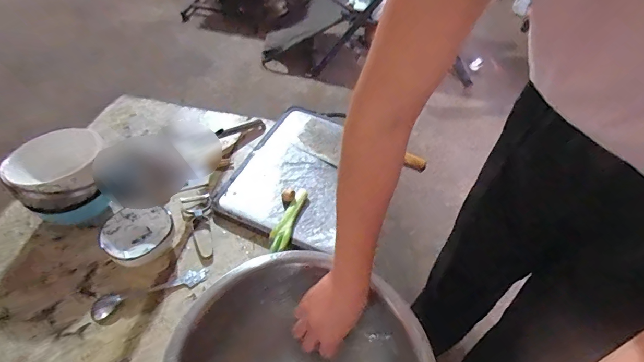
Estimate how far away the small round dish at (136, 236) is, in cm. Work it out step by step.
Opposite edges: (98, 236), (173, 236)
Real span across the line of sight ≈ 12.7 cm
Apparent span = 173 − 98 = 75 px
Focal length ≈ 370 px
Distance from the camera = focal length × real span ÷ apparent span = 370 × 12.7 ÷ 75 = 62.7 cm
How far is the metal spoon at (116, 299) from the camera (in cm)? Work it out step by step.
Opposite edges: (90, 315), (207, 268)
Real span across the line of sight ≈ 20.1 cm
Apparent span = √((207 − 90)² + (315 − 268)²) = 126 px
Distance from the camera = focal length × real span ÷ apparent span = 370 × 20.1 ÷ 126 = 59.0 cm
